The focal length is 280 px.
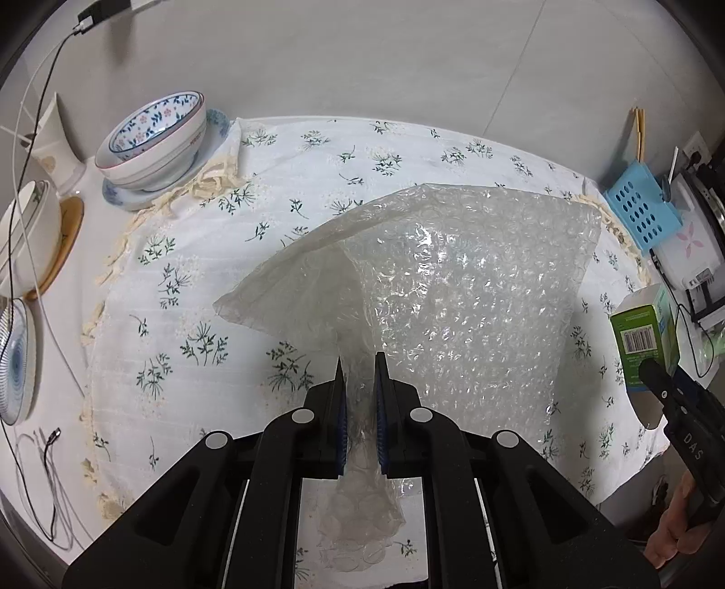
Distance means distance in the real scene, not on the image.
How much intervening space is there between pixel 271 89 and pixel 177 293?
294 millimetres

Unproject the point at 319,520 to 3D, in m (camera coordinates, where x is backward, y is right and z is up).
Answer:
(-0.166, -0.032, -0.175)

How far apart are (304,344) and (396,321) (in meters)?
0.047

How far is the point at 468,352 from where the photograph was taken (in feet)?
0.440

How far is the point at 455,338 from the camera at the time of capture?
0.135 m

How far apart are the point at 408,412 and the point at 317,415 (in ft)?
0.093

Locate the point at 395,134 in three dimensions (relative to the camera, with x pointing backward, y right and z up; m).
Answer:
(-0.337, 0.049, 0.226)

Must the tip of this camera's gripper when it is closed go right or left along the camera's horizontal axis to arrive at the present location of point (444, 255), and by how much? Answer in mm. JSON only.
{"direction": "right", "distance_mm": 44}

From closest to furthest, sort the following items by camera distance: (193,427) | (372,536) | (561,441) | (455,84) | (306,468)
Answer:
(306,468) < (372,536) < (193,427) < (561,441) < (455,84)

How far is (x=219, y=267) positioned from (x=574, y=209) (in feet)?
0.934

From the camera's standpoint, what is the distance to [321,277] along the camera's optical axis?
14.3 centimetres

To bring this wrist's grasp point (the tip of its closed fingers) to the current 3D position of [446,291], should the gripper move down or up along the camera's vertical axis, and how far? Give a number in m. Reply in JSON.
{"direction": "up", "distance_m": 0.038}

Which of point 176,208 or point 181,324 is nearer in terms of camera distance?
point 181,324

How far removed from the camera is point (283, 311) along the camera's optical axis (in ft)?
0.454

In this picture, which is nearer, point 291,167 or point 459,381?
point 459,381

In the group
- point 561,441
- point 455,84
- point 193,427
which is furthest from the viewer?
point 455,84

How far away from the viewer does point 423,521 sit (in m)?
0.172

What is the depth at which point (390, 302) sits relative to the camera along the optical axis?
138 millimetres

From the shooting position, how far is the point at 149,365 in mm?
194

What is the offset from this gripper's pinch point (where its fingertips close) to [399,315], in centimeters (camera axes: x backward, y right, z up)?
(-0.6, 2.0, 2.6)

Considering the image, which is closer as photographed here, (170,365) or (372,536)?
(372,536)

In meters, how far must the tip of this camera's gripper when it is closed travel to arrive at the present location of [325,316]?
0.032

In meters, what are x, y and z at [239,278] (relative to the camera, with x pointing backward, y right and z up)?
(-0.235, -0.109, 0.018)

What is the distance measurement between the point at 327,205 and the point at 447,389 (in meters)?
0.217

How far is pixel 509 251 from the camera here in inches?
5.23

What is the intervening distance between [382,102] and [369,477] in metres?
0.419

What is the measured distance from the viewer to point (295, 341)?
0.136 meters
